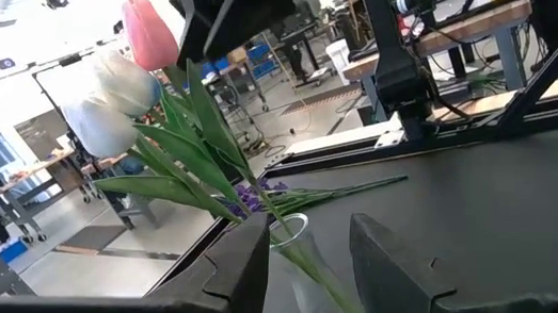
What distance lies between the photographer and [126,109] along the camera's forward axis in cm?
21.4

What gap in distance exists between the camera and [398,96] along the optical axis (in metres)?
0.586

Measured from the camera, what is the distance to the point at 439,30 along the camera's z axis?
150.7 cm

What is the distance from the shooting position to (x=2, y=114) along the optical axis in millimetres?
4724

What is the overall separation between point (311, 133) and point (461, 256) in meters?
3.547

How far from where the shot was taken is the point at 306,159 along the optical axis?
851 millimetres

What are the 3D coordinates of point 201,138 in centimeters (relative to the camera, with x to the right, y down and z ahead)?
(-5.7, -1.3, 25.5)

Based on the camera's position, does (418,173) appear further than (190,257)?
No

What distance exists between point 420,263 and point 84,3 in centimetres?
578.3

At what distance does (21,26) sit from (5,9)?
23.0 centimetres

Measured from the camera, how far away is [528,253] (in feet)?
1.089

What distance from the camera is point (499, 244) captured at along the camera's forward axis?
1.175ft

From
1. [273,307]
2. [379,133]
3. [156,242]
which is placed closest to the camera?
[273,307]

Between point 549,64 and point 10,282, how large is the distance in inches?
146.37

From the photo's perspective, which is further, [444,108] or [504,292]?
[444,108]

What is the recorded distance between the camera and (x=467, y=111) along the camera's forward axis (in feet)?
2.164

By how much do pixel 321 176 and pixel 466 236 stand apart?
363 mm

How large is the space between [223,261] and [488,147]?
0.573 m

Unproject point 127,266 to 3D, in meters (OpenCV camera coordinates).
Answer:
(-1.443, 1.053, 3.249)

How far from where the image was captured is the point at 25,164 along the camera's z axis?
4892 mm

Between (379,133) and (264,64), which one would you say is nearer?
(379,133)

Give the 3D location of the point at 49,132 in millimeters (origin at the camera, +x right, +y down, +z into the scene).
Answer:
(-3370, -351, 5086)

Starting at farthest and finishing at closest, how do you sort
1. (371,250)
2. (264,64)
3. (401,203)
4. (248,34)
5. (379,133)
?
(264,64), (379,133), (401,203), (248,34), (371,250)
